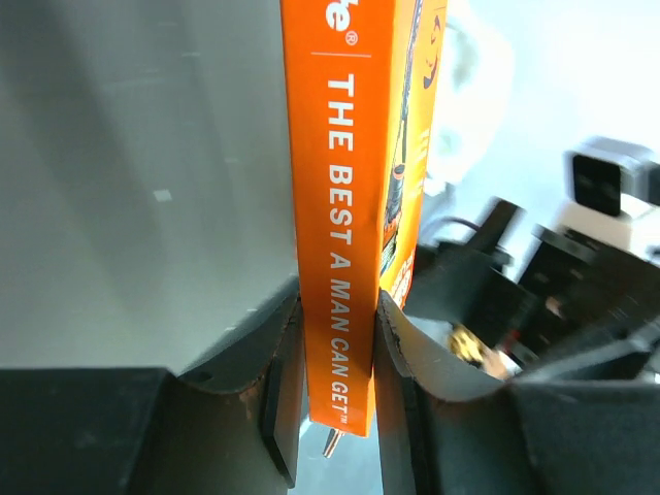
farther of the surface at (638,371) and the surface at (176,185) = surface at (176,185)
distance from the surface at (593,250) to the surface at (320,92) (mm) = 231
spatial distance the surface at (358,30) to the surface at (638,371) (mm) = 223
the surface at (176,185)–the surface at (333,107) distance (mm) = 195
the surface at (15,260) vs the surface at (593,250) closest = surface at (15,260)
